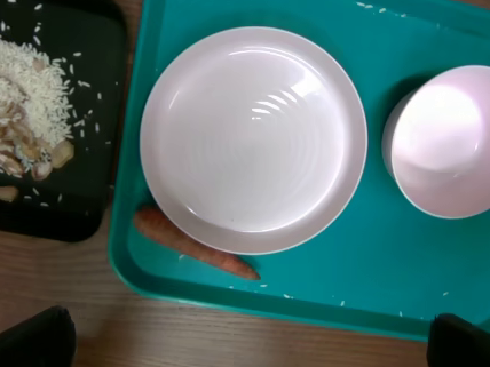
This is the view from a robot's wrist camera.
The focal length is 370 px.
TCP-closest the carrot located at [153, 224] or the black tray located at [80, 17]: the carrot
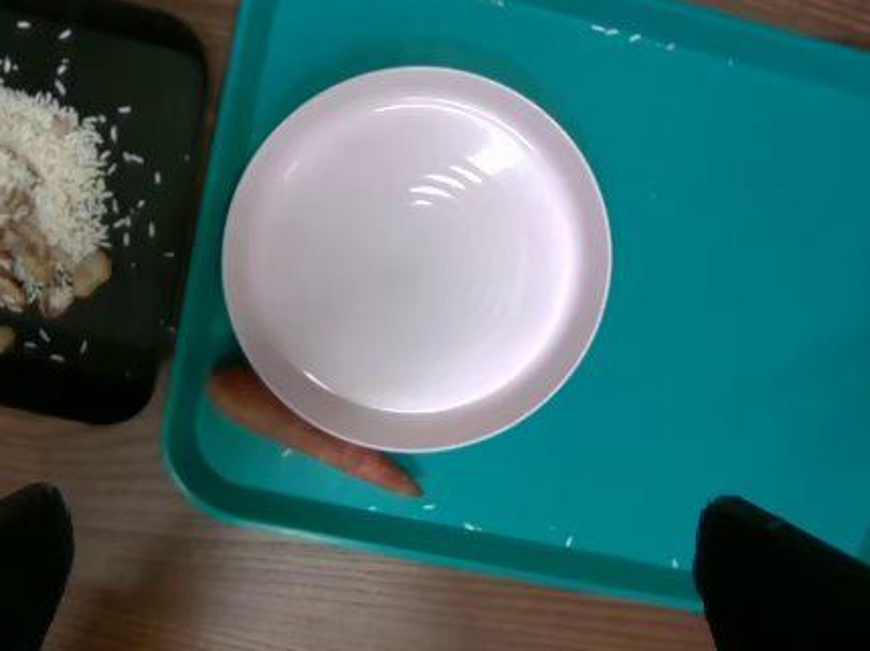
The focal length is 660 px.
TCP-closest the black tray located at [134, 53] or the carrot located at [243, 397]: the carrot
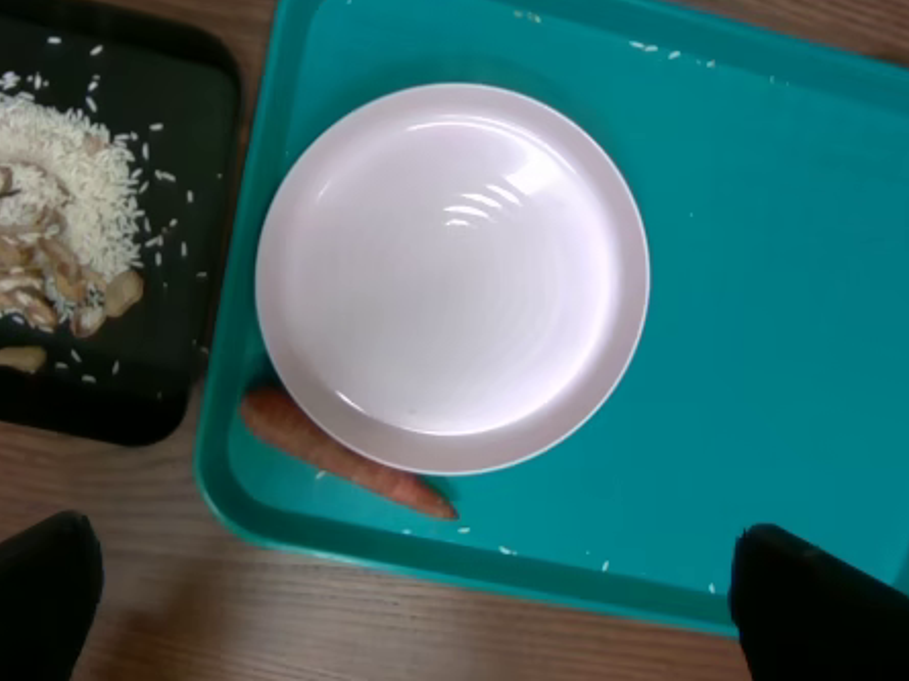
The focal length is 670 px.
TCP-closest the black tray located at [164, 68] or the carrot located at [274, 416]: the carrot
